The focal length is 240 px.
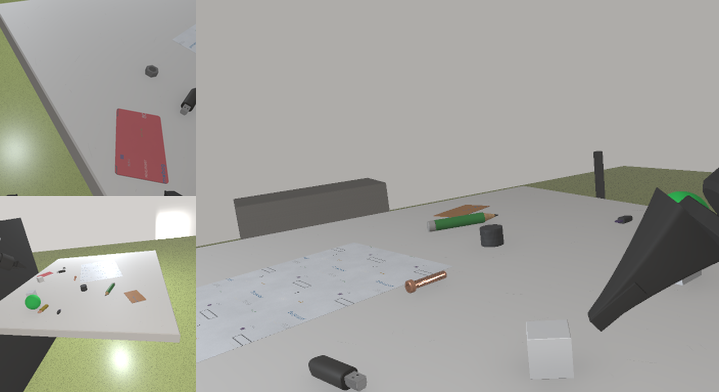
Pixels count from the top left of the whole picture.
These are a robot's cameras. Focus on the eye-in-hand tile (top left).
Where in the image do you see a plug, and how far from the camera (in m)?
(190, 101), 0.316 m

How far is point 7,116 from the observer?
1.171m

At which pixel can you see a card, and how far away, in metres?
(140, 146), 0.269 metres

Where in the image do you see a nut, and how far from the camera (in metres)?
[151, 71], 0.349 metres

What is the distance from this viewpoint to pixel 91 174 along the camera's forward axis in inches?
9.40

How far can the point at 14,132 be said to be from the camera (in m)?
1.119

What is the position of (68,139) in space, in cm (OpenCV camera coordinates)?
(-3.3, 4.7, 26.9)

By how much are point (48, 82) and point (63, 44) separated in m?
0.087

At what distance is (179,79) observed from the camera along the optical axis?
0.362 metres

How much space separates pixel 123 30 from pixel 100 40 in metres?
0.056

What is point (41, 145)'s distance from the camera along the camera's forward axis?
110.4 cm

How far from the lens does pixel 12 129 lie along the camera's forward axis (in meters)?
1.125

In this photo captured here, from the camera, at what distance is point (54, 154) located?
1086 mm

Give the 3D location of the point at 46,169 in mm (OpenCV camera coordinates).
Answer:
(-222, 308, 1033)

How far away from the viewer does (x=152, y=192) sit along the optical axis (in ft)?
0.781
